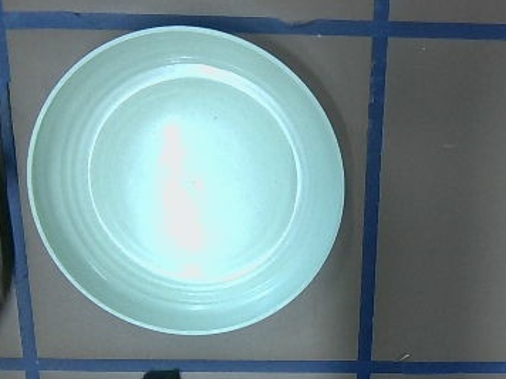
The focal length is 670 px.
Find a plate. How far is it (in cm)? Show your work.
Location: (185, 179)
Edges: (26, 181), (344, 181)
Size in the image = 344 − 26 = 318 px
Real size ≈ 19.7 cm
Depth = focal length × real size / size in the image = 670 × 19.7 / 318 = 41.5 cm
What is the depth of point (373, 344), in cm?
47.6
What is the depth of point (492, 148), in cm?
43.9
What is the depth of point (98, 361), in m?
0.473
